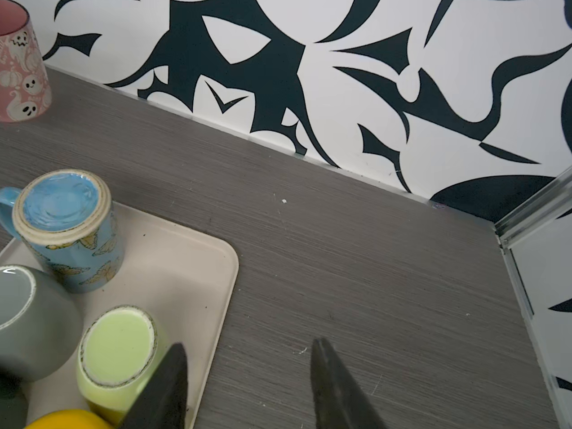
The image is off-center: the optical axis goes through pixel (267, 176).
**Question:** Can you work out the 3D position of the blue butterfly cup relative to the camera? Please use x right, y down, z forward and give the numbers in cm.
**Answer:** (-17.1, 4.7, 27.6)

